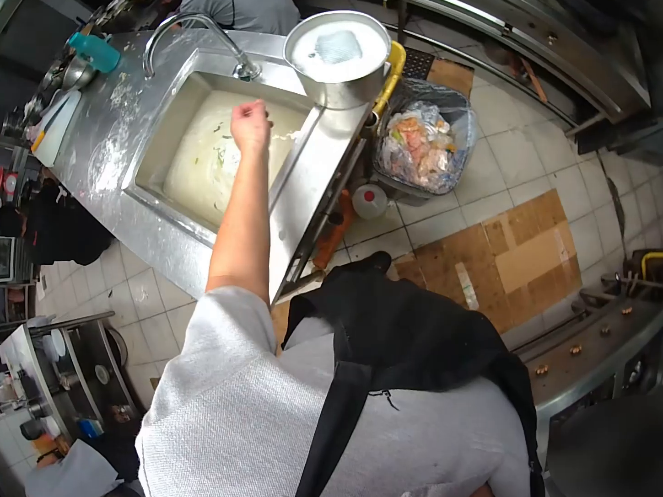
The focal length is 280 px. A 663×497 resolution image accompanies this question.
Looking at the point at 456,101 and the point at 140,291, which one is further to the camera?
the point at 140,291

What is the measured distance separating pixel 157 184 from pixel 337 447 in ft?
2.79

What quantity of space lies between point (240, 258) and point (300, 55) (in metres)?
0.41

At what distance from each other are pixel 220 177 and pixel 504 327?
4.837 ft

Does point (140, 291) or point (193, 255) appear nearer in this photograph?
point (193, 255)

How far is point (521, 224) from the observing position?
122.7cm

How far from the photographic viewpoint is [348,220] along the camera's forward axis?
4.192 feet

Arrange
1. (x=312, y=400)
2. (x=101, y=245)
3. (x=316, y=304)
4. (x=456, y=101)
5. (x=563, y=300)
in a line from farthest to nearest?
(x=101, y=245) > (x=563, y=300) > (x=456, y=101) > (x=316, y=304) > (x=312, y=400)

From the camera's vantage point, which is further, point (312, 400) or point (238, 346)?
point (238, 346)

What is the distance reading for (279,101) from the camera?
66.7cm

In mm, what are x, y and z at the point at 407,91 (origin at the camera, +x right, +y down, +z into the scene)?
(271, -561, 871)

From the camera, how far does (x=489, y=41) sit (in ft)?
3.54

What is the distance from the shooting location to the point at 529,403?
0.633 ft

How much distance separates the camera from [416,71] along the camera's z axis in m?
1.30

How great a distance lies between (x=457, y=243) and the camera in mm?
1272

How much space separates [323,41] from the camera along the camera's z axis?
44.1 centimetres

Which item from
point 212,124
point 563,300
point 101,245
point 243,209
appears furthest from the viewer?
point 101,245

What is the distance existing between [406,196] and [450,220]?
0.804ft

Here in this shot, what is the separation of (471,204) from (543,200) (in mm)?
479

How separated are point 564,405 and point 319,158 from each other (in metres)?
0.99

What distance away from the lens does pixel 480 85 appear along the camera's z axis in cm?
124.1

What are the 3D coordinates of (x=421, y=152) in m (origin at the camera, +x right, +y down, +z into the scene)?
(0.312, -0.334, 0.903)

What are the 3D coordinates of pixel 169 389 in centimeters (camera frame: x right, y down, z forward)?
(-11.5, 10.0, 15.7)
